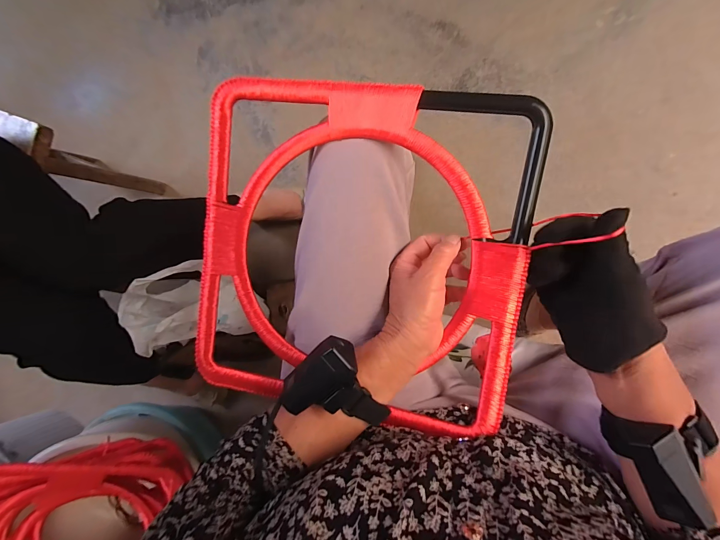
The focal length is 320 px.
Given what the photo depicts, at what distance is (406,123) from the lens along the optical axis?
0.301m

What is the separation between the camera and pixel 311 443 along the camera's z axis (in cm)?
28.5

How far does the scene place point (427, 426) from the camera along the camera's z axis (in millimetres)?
316

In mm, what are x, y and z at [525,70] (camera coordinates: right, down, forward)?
(405, -488, 782)

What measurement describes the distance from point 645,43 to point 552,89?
0.917 feet

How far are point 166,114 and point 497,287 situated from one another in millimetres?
1152

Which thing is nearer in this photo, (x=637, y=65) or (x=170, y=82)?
(x=637, y=65)

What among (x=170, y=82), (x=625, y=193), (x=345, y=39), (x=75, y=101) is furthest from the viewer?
(x=75, y=101)

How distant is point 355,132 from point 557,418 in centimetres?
37.6

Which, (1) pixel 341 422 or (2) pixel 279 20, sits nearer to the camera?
(1) pixel 341 422

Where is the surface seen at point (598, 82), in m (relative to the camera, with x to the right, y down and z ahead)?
(0.594, -0.467, 0.795)

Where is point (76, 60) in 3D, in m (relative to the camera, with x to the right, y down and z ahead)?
(-0.931, -0.690, 1.050)

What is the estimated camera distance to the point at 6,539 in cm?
58.0

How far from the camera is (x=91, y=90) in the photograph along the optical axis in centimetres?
107.1

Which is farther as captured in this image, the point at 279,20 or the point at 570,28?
the point at 279,20

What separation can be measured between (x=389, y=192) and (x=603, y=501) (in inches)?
12.78

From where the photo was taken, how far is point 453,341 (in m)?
0.320

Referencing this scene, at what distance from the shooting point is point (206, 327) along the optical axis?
376 millimetres

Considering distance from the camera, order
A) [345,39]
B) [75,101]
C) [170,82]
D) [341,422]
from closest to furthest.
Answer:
[341,422], [345,39], [170,82], [75,101]

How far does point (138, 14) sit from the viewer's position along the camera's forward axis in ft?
3.110

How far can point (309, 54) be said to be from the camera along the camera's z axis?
883mm

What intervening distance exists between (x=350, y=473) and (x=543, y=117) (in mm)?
333

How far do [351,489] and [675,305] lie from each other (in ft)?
1.220
